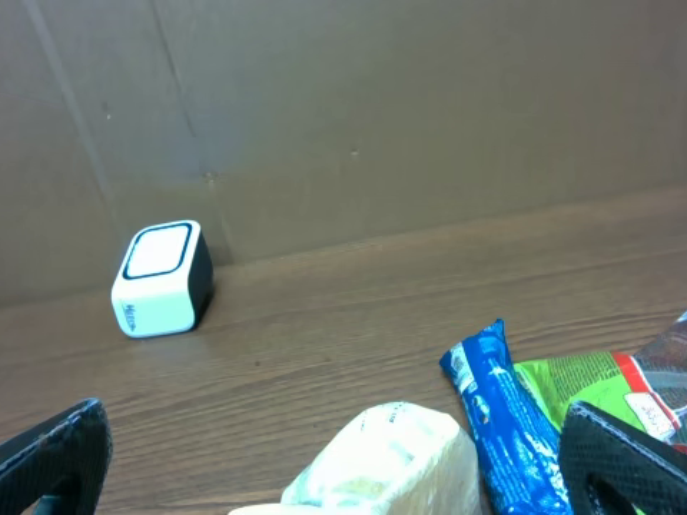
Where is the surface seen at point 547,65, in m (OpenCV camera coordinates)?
(0.235, -0.222, 0.536)

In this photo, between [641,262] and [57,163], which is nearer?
[641,262]

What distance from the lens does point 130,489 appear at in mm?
323

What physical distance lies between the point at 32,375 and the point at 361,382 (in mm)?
363

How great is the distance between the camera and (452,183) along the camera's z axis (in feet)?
1.955

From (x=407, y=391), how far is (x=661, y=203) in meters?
0.414

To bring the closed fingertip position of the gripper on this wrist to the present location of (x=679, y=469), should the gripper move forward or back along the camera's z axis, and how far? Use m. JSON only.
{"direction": "back", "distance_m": 0.029}

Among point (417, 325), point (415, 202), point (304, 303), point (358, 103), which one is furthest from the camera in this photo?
point (415, 202)

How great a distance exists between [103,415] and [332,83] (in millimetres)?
514

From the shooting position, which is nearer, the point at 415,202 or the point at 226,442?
the point at 226,442

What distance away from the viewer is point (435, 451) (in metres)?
0.203

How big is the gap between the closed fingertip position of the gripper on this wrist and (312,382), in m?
0.305

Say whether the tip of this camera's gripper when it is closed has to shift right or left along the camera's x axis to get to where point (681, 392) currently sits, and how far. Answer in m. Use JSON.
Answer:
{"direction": "right", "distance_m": 0.183}

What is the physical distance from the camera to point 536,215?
1.945 feet

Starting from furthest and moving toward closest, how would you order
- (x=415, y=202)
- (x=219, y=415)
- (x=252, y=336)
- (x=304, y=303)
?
(x=415, y=202) → (x=304, y=303) → (x=252, y=336) → (x=219, y=415)

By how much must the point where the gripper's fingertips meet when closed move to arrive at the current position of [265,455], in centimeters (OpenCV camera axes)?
(-5.3, 10.7, 23.5)

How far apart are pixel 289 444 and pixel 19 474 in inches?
11.26

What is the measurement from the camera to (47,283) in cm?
66.5

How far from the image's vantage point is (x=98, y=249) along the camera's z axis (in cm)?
64.1

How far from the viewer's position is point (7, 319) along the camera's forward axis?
0.628m

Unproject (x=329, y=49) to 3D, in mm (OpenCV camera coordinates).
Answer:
(-16, -240, 533)

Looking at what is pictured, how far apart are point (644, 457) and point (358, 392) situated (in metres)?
0.310

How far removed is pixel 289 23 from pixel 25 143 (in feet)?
1.226

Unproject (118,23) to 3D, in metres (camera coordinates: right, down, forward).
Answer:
(-0.260, -0.270, 0.524)

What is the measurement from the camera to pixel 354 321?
1.510 ft

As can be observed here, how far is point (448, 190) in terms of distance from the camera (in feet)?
1.970

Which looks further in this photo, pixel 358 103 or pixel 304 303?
pixel 358 103
